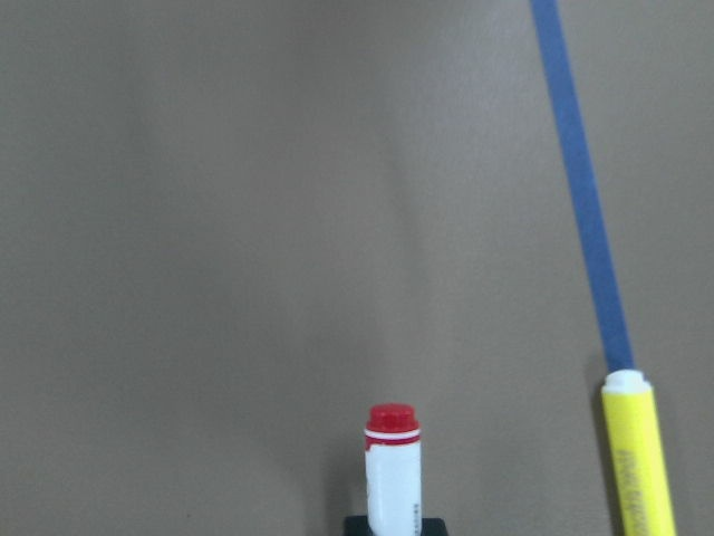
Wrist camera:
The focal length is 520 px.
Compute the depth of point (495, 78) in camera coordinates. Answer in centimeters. ~18.6 cm
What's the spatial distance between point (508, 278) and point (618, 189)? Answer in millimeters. ~51 mm
